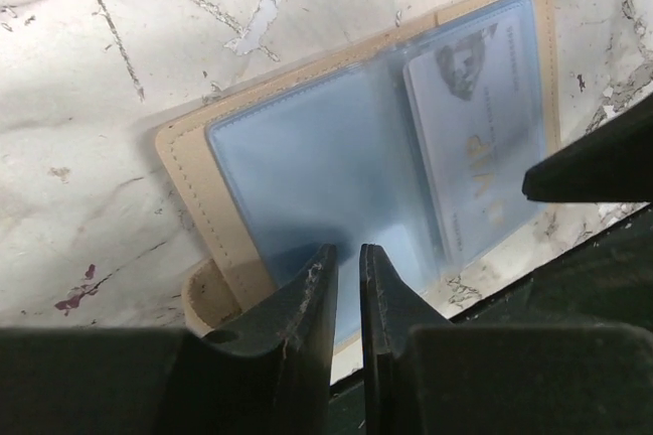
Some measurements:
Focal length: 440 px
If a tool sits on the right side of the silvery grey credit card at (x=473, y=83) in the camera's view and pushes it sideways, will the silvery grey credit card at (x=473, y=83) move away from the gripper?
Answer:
No
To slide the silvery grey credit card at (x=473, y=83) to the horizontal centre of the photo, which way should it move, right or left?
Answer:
Left
